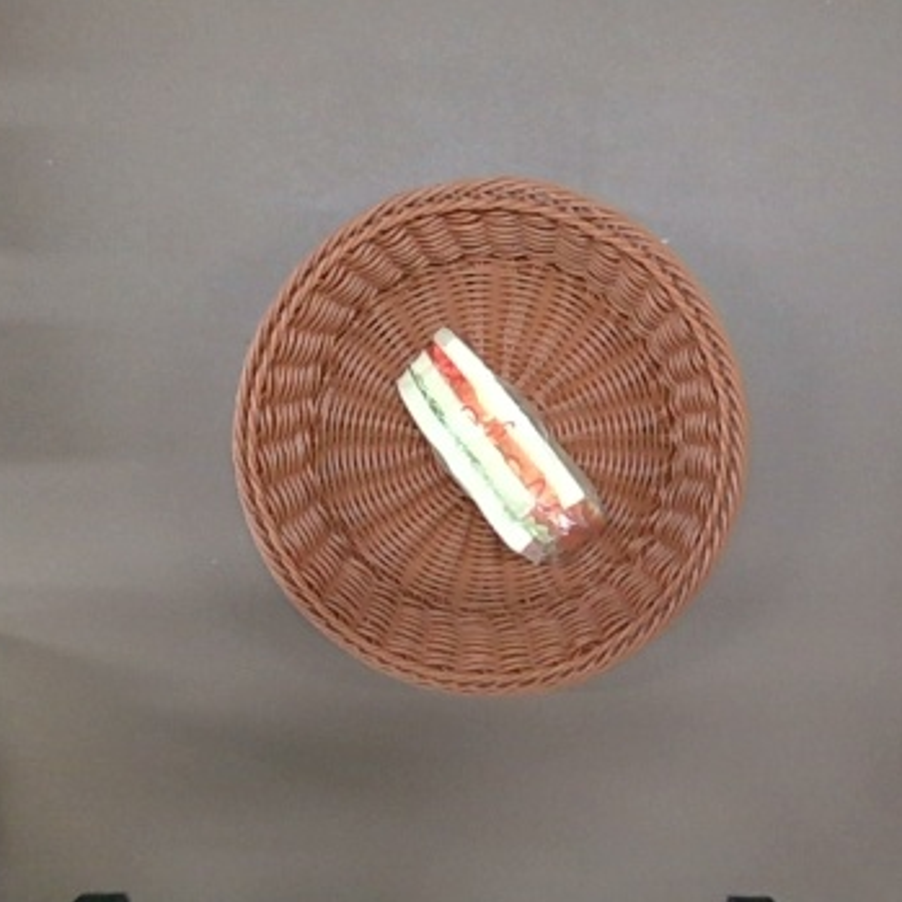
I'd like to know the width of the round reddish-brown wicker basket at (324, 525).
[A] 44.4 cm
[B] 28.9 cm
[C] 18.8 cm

B

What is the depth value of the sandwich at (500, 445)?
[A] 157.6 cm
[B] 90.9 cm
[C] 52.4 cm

C

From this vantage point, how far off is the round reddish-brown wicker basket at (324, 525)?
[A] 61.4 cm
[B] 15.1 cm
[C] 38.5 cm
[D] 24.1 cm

A

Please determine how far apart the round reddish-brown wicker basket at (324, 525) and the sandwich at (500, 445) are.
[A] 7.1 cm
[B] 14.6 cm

B

